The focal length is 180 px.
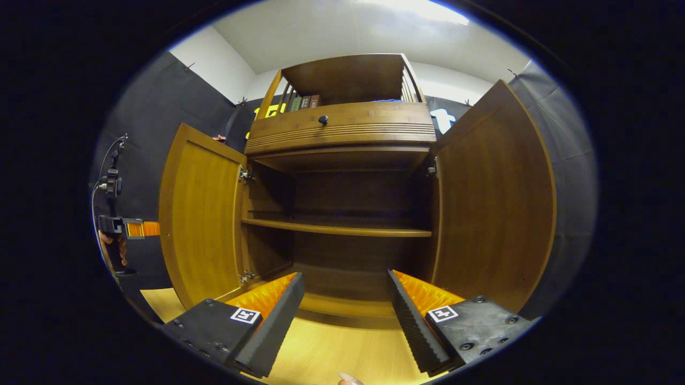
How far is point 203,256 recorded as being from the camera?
31.0 centimetres

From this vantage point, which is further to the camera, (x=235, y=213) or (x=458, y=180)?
(x=235, y=213)

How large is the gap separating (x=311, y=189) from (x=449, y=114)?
1127mm

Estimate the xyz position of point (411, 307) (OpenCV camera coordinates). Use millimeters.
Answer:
(42, 78, 79)

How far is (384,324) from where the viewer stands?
38.0 centimetres

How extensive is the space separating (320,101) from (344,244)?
0.824 m

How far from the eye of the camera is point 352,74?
0.634 meters

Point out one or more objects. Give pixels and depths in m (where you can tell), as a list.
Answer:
- light wooden floor [321, 348]
- bare inner shelf [337, 230]: 0.416 m
- brown wooden shoe cabinet [342, 130]: 0.418 m
- dark knob [323, 120]: 0.416 m

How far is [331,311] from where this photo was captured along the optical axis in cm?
42.9

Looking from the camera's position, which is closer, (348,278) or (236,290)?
(236,290)

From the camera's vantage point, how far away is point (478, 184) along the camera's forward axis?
0.641 ft

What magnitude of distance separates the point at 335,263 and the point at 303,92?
3.462ft

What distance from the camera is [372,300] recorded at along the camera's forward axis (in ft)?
1.634

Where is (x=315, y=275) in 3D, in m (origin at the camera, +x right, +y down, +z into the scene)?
(-0.131, 0.418, 0.722)

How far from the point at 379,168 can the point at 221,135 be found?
1.169 meters

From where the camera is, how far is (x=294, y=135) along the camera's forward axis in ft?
1.477

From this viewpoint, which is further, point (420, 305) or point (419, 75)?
point (419, 75)

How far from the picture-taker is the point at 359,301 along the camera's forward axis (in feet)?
1.628
